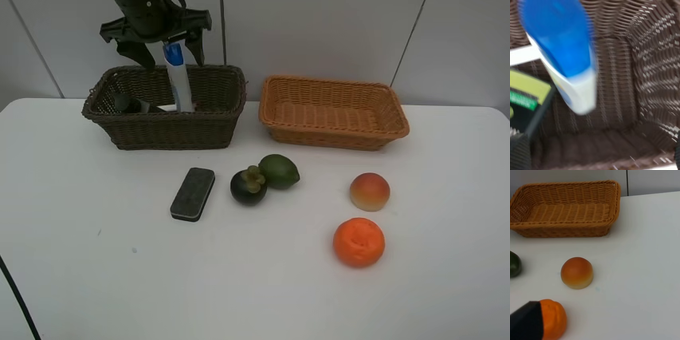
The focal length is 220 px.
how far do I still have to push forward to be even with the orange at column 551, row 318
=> Close to 183 millimeters.
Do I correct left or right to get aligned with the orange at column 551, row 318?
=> left
